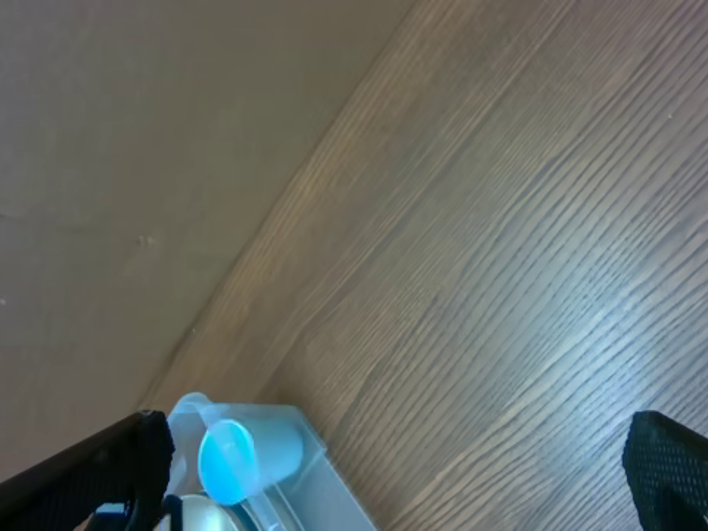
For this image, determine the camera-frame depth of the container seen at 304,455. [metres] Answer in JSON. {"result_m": 0.528}
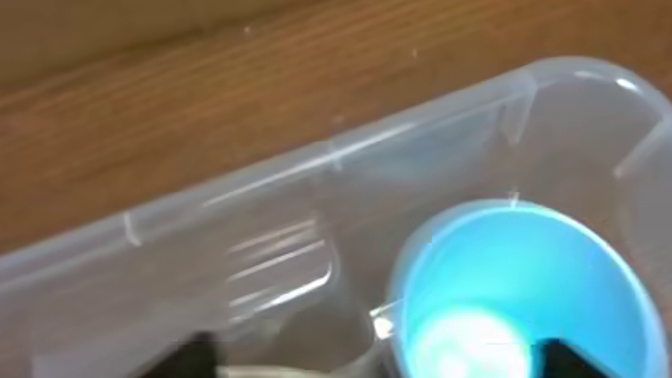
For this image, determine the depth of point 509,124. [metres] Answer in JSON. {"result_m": 0.140}
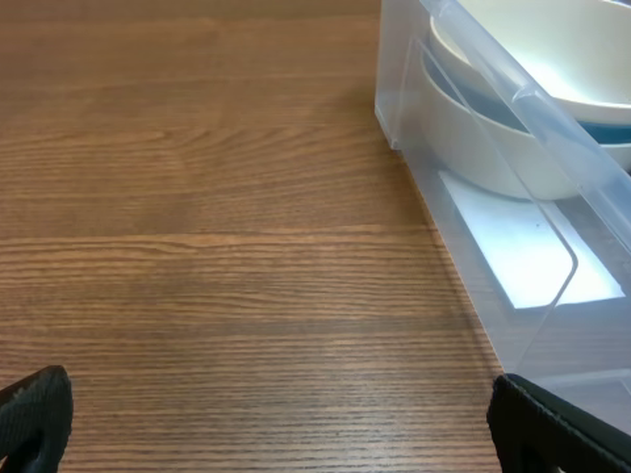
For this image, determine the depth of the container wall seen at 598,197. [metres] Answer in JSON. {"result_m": 0.134}
